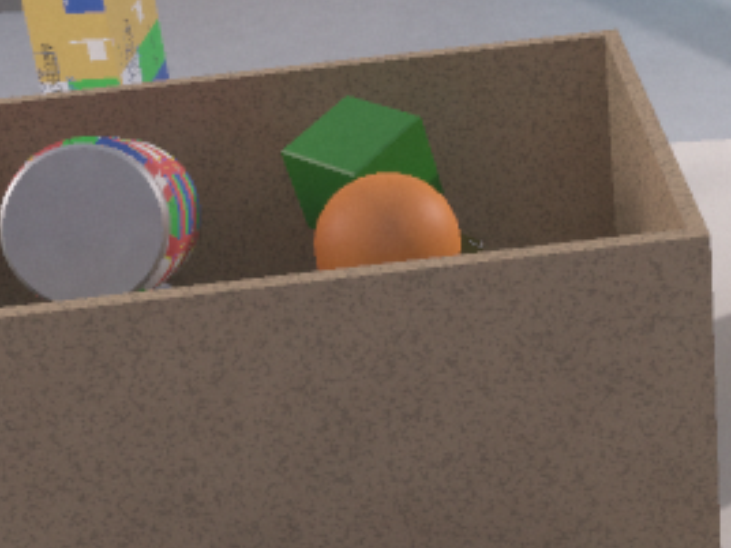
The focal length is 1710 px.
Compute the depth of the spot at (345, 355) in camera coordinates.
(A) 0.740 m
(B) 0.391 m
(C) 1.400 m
(A)
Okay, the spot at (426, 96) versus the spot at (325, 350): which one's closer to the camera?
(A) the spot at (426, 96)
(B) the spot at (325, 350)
(B)
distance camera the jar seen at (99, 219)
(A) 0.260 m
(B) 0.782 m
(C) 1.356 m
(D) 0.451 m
(B)
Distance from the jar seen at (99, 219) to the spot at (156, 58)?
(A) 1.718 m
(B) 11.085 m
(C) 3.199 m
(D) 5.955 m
(A)
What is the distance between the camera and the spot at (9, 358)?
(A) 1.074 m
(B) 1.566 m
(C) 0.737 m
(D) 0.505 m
(C)
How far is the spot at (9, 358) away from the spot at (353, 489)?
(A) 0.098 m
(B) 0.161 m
(B)
